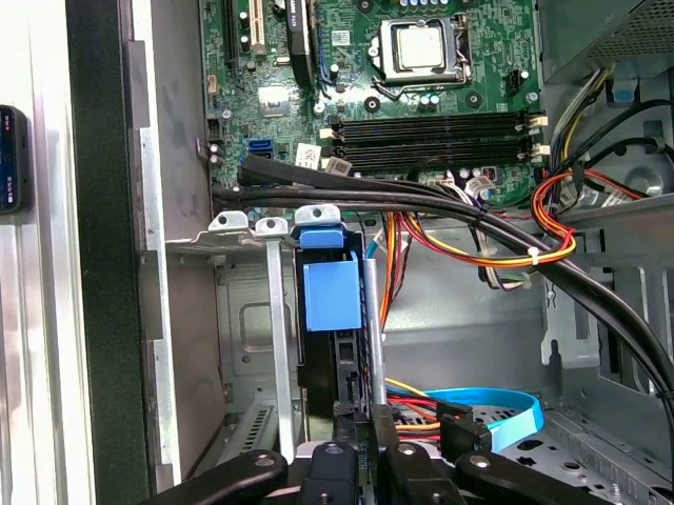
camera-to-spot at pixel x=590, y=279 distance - 0.212 m
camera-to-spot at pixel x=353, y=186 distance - 0.234 m
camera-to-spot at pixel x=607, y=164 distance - 0.318 m
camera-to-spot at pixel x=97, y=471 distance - 0.140 m
